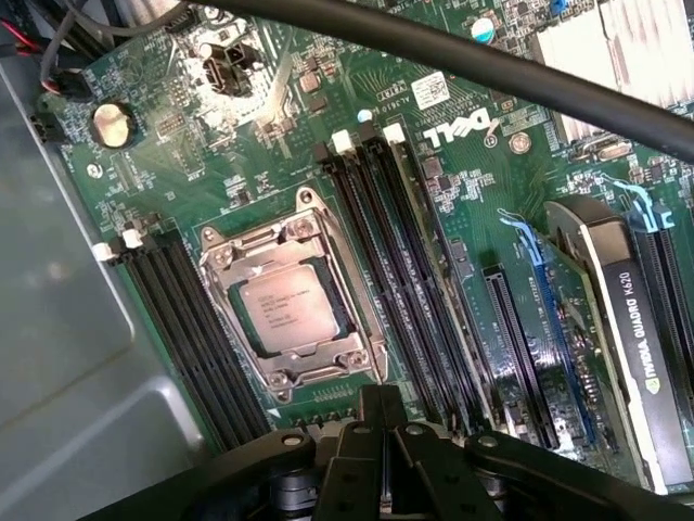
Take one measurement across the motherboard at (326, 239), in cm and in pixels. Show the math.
Real size ≈ 28.1 cm
Endpoints: (91, 217), (685, 274)
Size in the image = √((685 − 91)² + (274 − 217)²) = 597 px
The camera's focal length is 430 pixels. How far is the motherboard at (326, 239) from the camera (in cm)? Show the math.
Distance from the camera = focal length × real size / size in the image = 430 × 28.1 / 597 = 20.2 cm
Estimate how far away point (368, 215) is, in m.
0.19
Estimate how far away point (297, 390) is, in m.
0.23
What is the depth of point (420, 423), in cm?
11.2
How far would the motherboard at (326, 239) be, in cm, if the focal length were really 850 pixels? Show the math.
Distance from the camera = focal length × real size / size in the image = 850 × 28.1 / 597 = 40.0 cm
